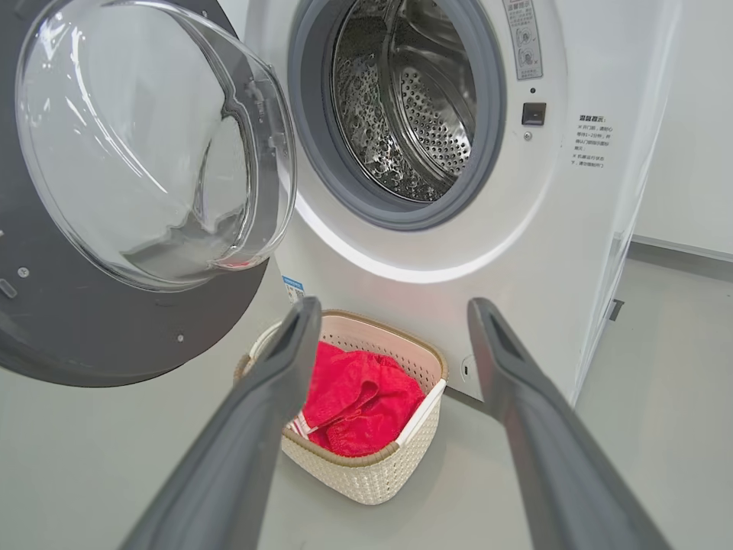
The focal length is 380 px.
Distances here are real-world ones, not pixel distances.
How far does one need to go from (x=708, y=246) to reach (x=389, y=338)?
0.769m

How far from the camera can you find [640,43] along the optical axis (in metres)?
0.265

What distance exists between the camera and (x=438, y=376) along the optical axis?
1.756 ft

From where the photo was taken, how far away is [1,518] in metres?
0.536

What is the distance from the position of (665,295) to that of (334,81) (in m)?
0.817

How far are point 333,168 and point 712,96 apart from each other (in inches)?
28.69

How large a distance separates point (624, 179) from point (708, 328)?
61.5 cm

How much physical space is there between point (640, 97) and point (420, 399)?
1.384 ft

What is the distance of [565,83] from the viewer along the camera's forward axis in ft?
1.041

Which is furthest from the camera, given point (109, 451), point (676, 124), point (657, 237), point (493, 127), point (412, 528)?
point (657, 237)

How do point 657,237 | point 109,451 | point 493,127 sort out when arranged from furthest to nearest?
point 657,237
point 109,451
point 493,127

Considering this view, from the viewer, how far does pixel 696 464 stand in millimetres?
491

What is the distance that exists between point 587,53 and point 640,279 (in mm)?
755

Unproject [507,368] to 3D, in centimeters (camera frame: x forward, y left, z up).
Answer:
(7.5, -2.8, -1.9)

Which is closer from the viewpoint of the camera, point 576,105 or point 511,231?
point 576,105

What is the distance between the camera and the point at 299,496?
517 mm

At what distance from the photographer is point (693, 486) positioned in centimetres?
46.7

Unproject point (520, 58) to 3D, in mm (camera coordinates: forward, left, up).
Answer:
(333, -140, 197)

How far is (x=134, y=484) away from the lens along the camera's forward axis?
0.563 m

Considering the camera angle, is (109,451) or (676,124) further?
(676,124)

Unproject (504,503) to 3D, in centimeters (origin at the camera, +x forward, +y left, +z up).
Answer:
(47.8, -17.8, -29.6)

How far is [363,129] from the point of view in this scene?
1.977 feet
